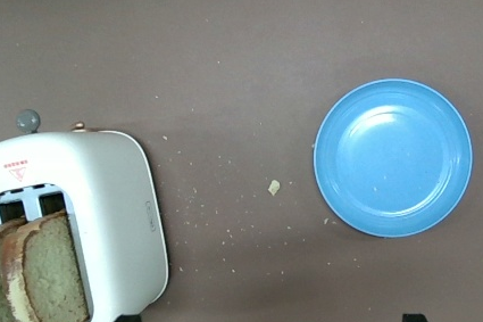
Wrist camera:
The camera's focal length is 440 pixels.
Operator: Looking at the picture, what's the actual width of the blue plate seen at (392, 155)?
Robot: 19.9 cm
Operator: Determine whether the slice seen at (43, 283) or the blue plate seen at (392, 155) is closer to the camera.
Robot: the slice
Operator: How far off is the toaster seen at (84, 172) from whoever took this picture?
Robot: 42.9 cm
